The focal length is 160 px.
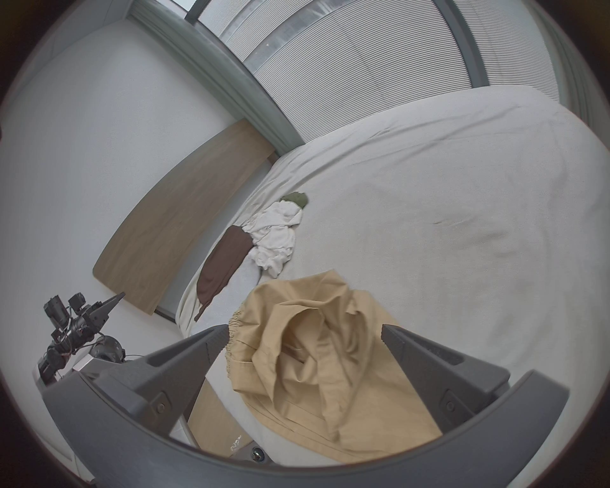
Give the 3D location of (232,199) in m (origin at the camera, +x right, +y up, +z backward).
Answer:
(-0.487, 0.310, -1.044)

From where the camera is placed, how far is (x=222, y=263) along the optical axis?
535 mm

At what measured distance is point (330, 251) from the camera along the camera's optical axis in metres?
0.352

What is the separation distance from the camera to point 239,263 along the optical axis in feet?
1.645

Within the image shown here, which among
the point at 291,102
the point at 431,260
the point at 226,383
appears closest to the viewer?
the point at 431,260

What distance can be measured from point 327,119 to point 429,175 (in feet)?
3.588

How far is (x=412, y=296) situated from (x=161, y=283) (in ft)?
3.363

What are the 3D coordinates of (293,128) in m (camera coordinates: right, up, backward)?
(-0.090, 0.910, -1.128)

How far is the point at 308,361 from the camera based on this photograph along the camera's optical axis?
19.4 centimetres

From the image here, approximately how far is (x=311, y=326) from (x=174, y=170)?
1.096 meters

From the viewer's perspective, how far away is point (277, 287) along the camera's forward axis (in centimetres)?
30.2

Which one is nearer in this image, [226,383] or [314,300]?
[314,300]

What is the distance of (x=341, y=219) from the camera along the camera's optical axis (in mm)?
393

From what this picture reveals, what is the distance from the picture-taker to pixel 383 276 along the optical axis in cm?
24.6

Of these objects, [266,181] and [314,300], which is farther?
[266,181]

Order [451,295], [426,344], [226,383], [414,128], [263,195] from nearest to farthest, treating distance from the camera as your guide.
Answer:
1. [426,344]
2. [451,295]
3. [226,383]
4. [414,128]
5. [263,195]

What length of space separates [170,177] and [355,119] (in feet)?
4.154

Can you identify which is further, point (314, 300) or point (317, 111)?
point (317, 111)

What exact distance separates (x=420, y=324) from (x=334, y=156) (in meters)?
0.674

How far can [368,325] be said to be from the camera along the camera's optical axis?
0.519 ft

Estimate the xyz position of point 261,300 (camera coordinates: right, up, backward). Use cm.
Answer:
(-7.7, -9.8, -27.9)

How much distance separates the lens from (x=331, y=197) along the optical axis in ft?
1.544

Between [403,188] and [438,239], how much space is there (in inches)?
6.20
